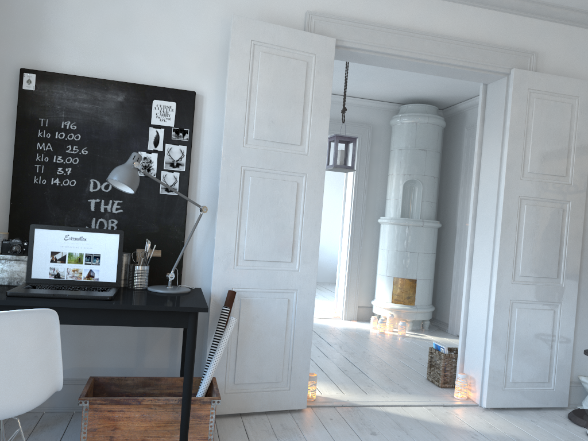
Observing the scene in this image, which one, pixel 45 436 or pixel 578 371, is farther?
pixel 578 371

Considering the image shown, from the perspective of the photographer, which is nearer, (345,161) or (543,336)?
(543,336)

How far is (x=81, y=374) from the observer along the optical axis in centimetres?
296

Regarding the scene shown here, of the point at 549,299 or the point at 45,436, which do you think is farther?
the point at 549,299

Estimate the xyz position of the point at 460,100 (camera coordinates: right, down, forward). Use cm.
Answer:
(200, -156, 612)

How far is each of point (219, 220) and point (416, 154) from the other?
3774mm

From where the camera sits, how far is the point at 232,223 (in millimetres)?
2972

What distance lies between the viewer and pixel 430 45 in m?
3.36

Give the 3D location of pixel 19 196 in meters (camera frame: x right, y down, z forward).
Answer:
(-1.51, -0.18, 2.80)

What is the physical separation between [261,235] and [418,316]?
359 centimetres

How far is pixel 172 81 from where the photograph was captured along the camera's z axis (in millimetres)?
3029

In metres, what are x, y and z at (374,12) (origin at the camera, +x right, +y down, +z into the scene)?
(0.52, -1.41, 3.31)

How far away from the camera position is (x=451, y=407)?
350 centimetres

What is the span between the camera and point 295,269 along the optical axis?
314 centimetres

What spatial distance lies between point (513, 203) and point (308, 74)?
165 centimetres

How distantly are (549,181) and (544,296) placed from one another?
80 cm

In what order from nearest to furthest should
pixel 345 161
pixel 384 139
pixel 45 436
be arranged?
1. pixel 45 436
2. pixel 345 161
3. pixel 384 139

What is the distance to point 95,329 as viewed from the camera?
297 centimetres

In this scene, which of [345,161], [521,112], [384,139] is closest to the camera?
[521,112]

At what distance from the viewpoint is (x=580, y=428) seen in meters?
3.31

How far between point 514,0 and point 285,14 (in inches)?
62.1

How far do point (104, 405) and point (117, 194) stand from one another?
1154mm

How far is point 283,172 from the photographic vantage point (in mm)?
3082
